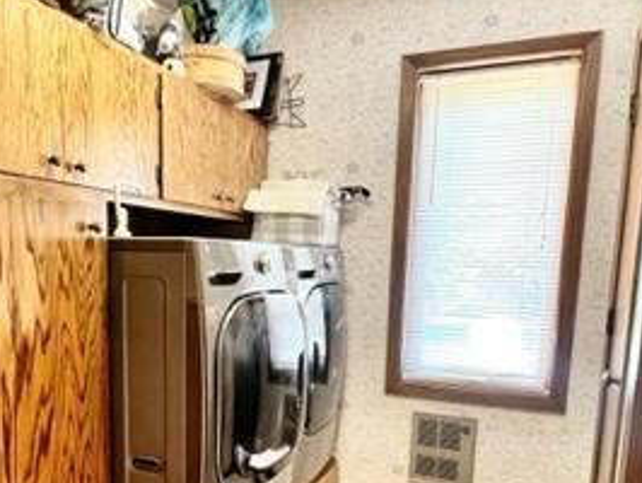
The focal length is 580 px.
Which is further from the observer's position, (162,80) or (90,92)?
(162,80)

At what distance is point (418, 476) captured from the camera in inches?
107

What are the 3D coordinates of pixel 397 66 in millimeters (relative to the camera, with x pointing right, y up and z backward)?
(290, 722, -2878)

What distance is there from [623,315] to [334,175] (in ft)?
4.45

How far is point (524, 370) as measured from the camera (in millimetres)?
2681

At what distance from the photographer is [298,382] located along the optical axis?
2110 millimetres

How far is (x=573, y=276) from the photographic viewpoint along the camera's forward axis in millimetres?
2617

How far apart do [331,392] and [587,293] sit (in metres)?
1.12

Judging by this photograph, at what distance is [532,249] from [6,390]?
2198 millimetres

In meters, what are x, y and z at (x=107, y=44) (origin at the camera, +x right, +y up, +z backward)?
(-0.62, 0.53, -1.72)

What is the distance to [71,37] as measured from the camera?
1.56m

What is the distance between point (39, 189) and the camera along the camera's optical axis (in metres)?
1.42

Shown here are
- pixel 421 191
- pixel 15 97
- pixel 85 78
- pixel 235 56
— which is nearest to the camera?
pixel 15 97

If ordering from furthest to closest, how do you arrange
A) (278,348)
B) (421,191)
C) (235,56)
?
1. (421,191)
2. (235,56)
3. (278,348)

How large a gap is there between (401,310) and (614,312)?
829 millimetres

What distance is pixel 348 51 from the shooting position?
2.94 m

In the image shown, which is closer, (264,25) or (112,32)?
(112,32)

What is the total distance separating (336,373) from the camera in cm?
258

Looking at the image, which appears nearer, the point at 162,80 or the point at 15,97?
the point at 15,97

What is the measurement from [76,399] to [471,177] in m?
1.99

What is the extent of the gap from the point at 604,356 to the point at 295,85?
71.5 inches

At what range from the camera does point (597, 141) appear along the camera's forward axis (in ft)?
8.72

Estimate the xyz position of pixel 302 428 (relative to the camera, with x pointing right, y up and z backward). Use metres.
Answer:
(-0.08, -0.74, -2.19)
